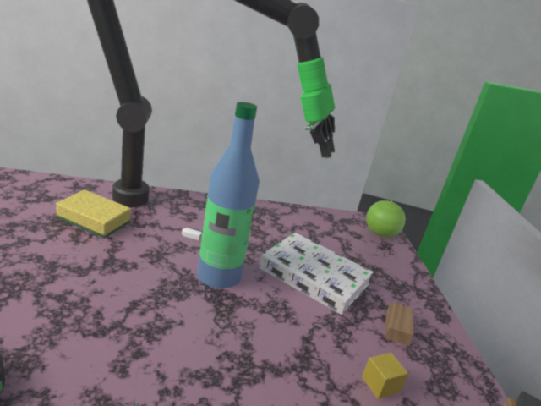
- What's the 3D distance the block at (x=399, y=324) to the sponge at (x=93, y=213)?
- 56.0 centimeters
- What's the camera's distance to the block at (x=399, y=324)?
- 72.7 centimeters
- The sponge at (x=93, y=213) — depth?
- 82.9 centimeters
- Depth of the plug at (x=192, y=233) from the viewer?
- 86.7 centimeters
- Estimate how far the bottle at (x=230, y=205) lies from the plug at (x=192, y=233) in the physical scene.
- 20.6 centimeters
